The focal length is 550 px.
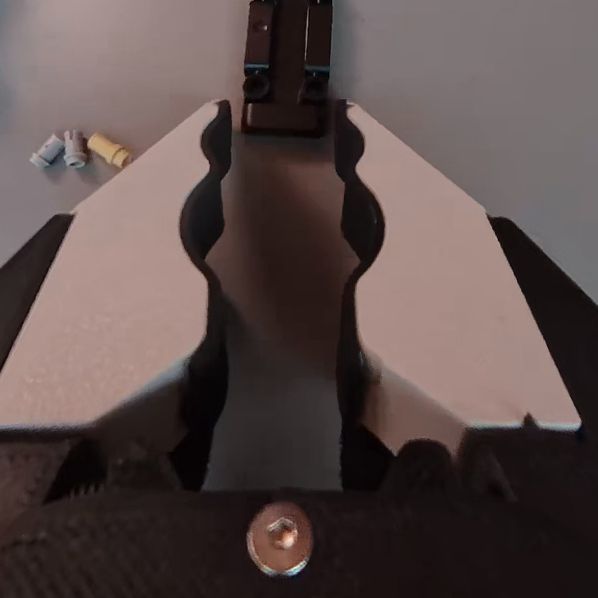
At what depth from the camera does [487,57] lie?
0.147 meters

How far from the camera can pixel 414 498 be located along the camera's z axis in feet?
0.206

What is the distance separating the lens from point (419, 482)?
65 mm

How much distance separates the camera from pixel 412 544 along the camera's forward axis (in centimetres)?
5.7

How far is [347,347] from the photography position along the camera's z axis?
8.4cm

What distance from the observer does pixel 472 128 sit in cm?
14.7

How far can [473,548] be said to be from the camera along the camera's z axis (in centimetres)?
5.7

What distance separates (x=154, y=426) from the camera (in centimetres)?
7.5

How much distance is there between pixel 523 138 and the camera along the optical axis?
14.7 centimetres
